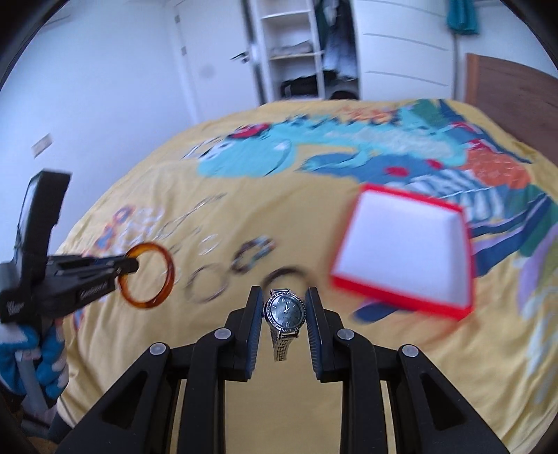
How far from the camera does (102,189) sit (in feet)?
4.00

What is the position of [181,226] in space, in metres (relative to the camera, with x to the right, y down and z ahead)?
(-0.227, -0.026, 0.436)

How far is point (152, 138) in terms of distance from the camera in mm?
1652

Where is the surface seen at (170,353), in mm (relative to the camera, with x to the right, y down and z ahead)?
(-41, 42, 62)

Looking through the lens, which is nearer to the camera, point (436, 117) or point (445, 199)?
point (445, 199)

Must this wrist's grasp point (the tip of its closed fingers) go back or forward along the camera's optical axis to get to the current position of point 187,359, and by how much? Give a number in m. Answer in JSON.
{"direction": "back", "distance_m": 0.067}

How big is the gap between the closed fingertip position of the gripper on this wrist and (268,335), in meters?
0.15

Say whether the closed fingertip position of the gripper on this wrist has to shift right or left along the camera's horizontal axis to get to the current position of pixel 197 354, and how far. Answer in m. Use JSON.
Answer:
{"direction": "left", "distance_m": 0.031}

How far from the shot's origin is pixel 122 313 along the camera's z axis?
28.4 centimetres

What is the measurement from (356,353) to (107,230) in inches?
26.99

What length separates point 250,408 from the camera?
18.5cm

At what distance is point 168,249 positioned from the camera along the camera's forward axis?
15.39 inches

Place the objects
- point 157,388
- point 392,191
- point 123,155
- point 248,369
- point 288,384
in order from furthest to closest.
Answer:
1. point 123,155
2. point 392,191
3. point 288,384
4. point 248,369
5. point 157,388

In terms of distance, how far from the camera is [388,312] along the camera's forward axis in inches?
9.50

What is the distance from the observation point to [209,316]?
0.28 metres

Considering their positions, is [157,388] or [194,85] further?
[194,85]

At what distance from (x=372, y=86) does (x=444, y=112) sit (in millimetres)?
701

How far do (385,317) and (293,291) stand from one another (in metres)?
0.13

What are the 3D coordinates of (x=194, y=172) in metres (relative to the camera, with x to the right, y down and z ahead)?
(-0.276, -0.202, 0.605)

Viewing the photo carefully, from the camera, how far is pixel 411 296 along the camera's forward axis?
219mm

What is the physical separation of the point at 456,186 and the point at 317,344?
0.54m

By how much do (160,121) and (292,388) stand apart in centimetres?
238.5

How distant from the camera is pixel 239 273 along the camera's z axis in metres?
0.33

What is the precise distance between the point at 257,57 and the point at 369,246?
6.775 feet

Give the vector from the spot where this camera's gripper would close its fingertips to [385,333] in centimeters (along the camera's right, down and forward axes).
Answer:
(12.3, 8.0, 9.5)

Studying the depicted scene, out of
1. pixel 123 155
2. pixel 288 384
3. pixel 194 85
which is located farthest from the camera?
pixel 194 85

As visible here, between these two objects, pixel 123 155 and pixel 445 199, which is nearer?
pixel 445 199
